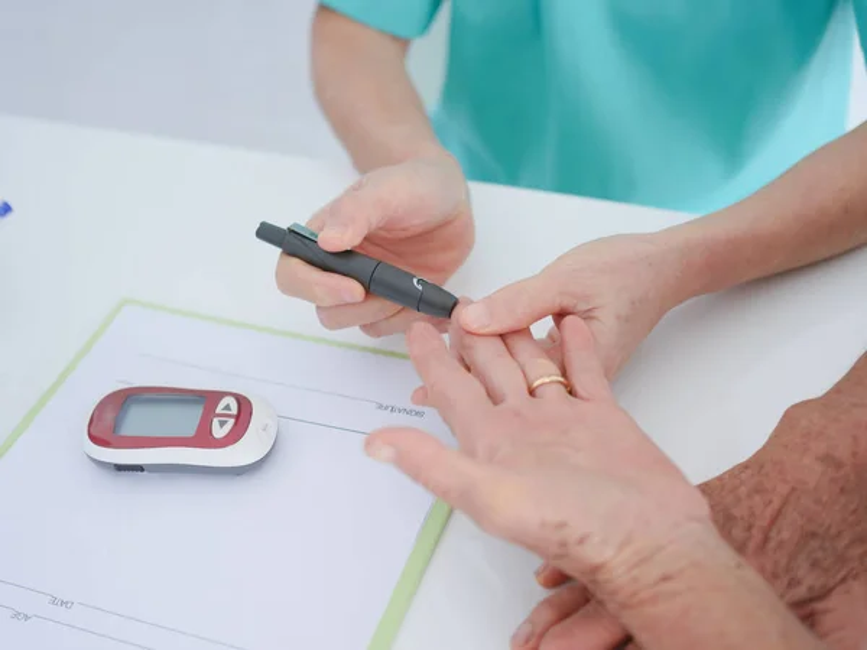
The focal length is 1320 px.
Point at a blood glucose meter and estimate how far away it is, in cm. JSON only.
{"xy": [179, 431], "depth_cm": 63.8}
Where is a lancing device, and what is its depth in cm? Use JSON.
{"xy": [361, 270], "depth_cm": 66.8}
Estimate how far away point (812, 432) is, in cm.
63.3
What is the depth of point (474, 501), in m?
0.53
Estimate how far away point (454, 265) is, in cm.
74.3
